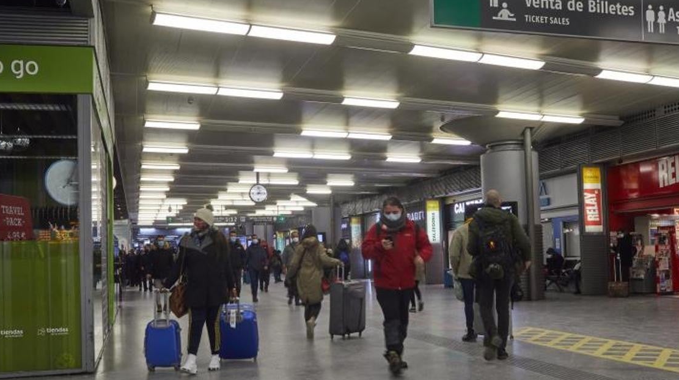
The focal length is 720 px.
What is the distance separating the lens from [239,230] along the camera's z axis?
46.1 m

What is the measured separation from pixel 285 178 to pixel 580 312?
50.3ft

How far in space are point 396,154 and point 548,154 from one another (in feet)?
14.0

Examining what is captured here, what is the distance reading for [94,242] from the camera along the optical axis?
725cm

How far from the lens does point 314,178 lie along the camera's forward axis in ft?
87.5

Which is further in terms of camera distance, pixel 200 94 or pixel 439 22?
pixel 200 94

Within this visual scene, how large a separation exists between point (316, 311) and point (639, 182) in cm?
986

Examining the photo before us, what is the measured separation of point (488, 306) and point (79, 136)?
4.33 m

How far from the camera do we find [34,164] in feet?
26.6

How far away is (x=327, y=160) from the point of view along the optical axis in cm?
2168

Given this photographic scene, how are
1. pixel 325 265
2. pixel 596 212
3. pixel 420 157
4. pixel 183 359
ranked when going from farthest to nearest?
pixel 420 157
pixel 596 212
pixel 325 265
pixel 183 359

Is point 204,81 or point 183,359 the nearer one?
point 183,359

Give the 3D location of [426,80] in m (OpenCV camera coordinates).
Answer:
(1.48, -1.87, 12.34)

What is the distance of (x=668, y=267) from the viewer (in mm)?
16819

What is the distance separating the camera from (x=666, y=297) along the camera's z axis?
16032mm

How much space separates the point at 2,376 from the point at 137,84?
637 centimetres

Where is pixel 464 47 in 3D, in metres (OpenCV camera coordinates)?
(1.77, -2.02, 10.30)

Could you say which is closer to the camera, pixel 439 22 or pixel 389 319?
pixel 439 22

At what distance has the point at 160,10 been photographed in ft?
27.7

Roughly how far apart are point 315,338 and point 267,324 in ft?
7.18

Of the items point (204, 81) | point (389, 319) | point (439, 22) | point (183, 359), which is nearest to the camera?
point (439, 22)

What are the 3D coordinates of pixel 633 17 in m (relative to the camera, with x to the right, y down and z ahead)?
(2.34, -1.37, 5.79)

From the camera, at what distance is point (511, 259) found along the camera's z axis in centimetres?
699
